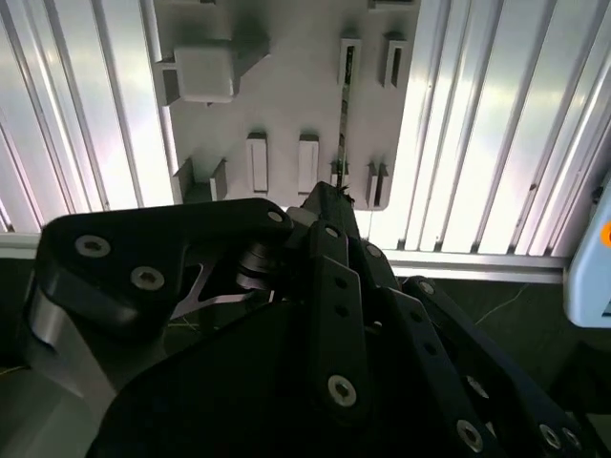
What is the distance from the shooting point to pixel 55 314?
0.070 metres

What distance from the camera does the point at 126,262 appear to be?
73 mm

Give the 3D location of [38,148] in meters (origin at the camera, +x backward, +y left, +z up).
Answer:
(-0.370, 0.263, 0.078)

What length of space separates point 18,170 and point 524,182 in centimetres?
50.9

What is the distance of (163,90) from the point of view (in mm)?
294

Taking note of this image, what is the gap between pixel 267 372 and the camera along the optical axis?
6.9 cm

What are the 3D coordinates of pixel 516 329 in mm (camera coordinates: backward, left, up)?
(-1567, -886, -430)

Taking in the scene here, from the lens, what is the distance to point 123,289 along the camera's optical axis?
0.068 m

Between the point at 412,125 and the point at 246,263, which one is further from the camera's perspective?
the point at 412,125

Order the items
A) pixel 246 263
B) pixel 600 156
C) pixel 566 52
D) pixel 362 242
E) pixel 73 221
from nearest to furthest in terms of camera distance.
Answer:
pixel 73 221 → pixel 246 263 → pixel 362 242 → pixel 566 52 → pixel 600 156

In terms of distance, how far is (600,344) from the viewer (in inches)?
61.31

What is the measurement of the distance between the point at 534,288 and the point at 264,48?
1519 mm

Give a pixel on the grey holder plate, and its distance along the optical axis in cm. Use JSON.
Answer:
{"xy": [286, 94], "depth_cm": 32.6}

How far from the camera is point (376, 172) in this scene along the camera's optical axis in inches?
13.46

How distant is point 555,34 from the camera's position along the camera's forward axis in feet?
0.982

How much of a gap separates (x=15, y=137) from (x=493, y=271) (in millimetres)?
514

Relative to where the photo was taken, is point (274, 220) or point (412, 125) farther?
point (412, 125)

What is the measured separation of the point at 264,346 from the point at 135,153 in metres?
0.347
